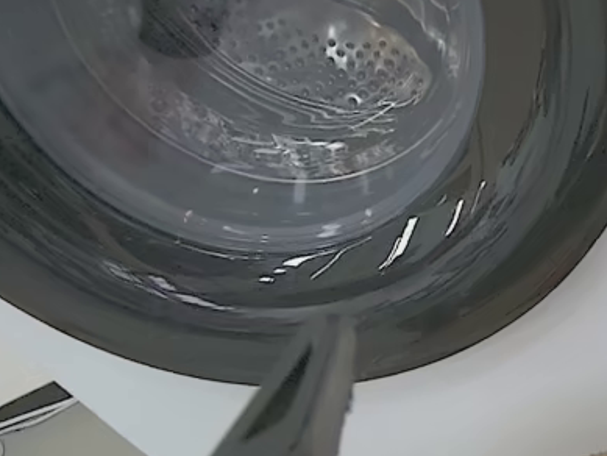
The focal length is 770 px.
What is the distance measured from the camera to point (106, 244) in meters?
0.588

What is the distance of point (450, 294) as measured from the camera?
510mm

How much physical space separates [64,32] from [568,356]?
1.338 ft

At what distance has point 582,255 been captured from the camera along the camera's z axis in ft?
1.558

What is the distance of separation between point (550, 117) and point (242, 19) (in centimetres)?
20.8

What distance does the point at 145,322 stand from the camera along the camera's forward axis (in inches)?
23.42

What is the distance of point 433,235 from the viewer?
50.1 cm

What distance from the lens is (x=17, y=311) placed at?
2.107 ft

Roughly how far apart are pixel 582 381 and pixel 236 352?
257 millimetres

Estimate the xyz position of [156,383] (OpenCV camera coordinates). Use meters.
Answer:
(-0.109, 0.122, 0.659)

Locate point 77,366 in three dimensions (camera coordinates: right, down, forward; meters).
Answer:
(-0.170, 0.107, 0.669)

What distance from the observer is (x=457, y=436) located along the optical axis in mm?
626

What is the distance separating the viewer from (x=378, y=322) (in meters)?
0.535

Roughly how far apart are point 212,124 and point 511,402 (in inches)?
11.96

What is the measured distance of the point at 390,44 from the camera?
18.88 inches

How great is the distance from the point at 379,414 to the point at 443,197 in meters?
0.217

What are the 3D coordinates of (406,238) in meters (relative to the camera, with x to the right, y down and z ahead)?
(0.068, 0.007, 0.511)

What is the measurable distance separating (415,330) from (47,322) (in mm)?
265
